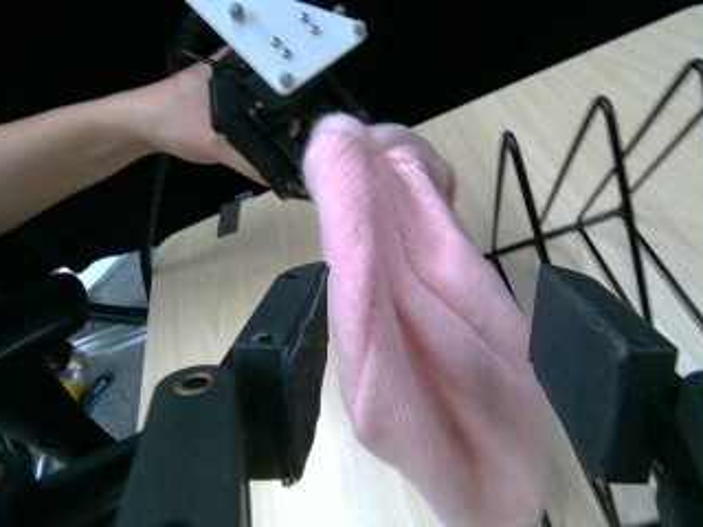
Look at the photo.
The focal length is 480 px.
Q1. From point (x=414, y=260), how far is point (x=69, y=506), in inches?
A1. roughly 4.2 inches

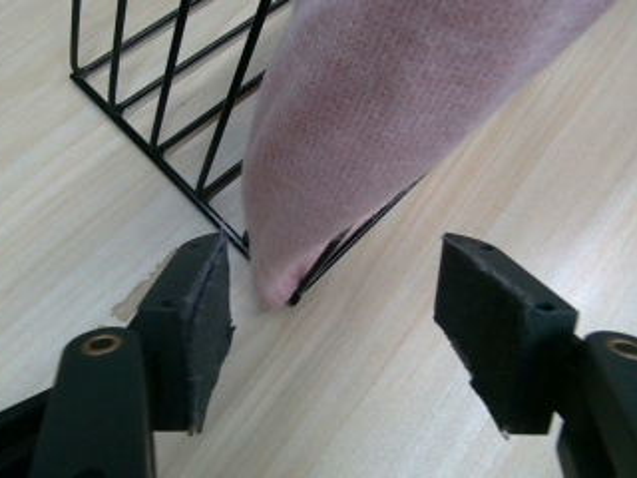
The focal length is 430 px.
Q2. From point (x=116, y=184), how far is point (x=343, y=297), in inches?
A2. roughly 4.7 inches

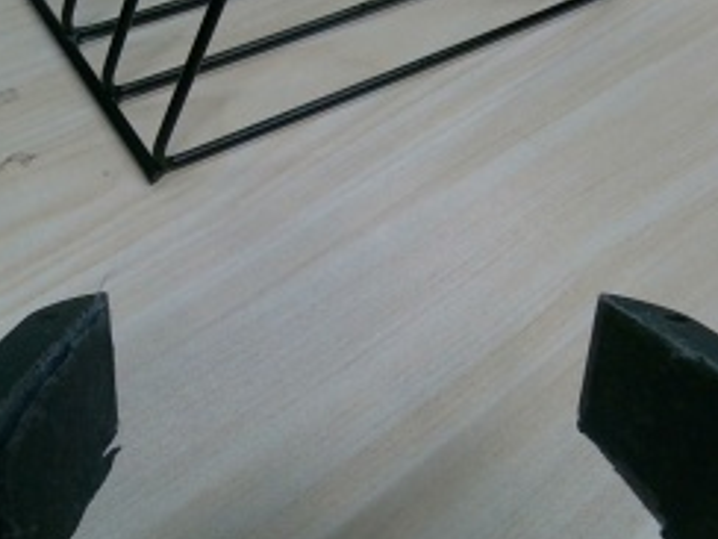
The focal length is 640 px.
Q3. From point (x=42, y=301), how far is point (x=642, y=33), in inches?
A3. roughly 8.8 inches

